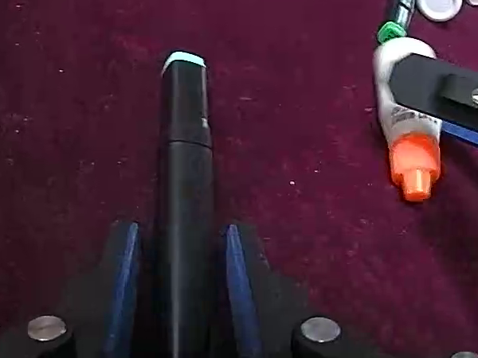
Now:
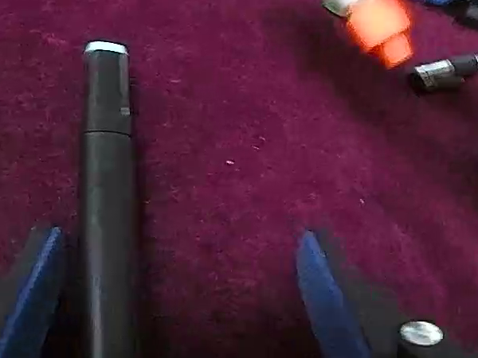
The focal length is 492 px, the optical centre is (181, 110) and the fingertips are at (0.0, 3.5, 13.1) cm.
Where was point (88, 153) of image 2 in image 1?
[170, 162]
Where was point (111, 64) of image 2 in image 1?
[192, 76]
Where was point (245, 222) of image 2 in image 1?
[308, 245]
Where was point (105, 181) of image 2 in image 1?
[186, 191]
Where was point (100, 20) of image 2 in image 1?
[174, 29]
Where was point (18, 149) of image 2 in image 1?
[93, 150]
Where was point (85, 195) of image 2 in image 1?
[168, 202]
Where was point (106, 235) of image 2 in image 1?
[186, 243]
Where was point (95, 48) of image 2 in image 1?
[177, 59]
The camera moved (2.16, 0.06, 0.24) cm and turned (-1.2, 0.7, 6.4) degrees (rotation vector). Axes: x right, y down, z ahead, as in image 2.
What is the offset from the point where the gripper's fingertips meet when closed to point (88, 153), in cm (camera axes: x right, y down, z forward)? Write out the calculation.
Match in image 1: (170, 162)
Lens distortion: small
Without the rotation = (170, 162) rotated by (1.2, -0.7, -6.4) degrees = (169, 153)
Shift in x = 169 - 88 = 81 px
Pixels from centre = 169 - 181 = -12 px
Depth = (focal length * move right - pixels from centre * move ahead) / shift = (492 * 2.16 - (-12) * 0.24) / 81 = (1062.72 - (-2.88)) / 81 = 1065.6 / 81 = 13.2 cm
Right of the camera = (x - centre x) * depth / focal length = (88 - 181) * 13.2 / 492 = -2.5 cm
Down from the camera = (y - centre y) * depth / focal length = (153 - 110) * 13.2 / 492 = 1.2 cm
Offset = (right, down, depth) - fingertips = (-2.5, 1.2, 13.2) - (0.0, 3.5, 13.1) = (-2.5, -2.3, 0.1) cm
Between the fingers? no
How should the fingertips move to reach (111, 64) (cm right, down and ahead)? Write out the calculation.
Match in image 1: (192, 76)
Lens distortion: small
Without the rotation = (192, 76) rotated by (1.2, -0.7, -6.4) degrees = (182, 65)
Shift in x = 182 - 111 = 71 px
Pixels from centre = 182 - 181 = 1 px
Depth = (focal length * move right - pixels from centre * move ahead) / shift = (492 * 2.16 - 1 * 0.24) / 71 = (1062.72 - 0.24) / 71 = 1062.48 / 71 = 15.0 cm
Right of the camera = (x - centre x) * depth / focal length = (111 - 181) * 15.0 / 492 = -2.1 cm
Down from the camera = (y - centre y) * depth / focal length = (64 - 110) * 15.0 / 492 = -1.4 cm
Offset = (right, down, depth) - fingertips = (-2.1, -1.4, 15.0) - (0.0, 3.5, 13.1) = (-2.1, -4.9, 1.9) cm
Between the fingers? no
